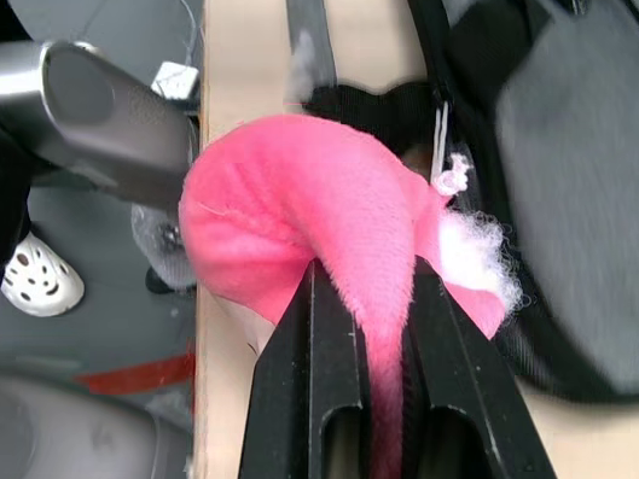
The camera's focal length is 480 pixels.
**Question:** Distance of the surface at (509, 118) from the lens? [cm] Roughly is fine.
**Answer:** 16

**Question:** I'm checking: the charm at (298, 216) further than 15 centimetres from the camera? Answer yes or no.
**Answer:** No

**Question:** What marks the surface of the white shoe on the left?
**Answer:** Small round holes

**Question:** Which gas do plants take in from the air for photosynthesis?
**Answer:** Carbon dioxide

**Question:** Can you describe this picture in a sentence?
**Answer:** A black gripper holds a pink plush item with a white fluffy part over a light-coloured table, next to a grey and black bag.

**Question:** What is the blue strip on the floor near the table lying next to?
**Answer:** The strip on the floor is red, not blue.

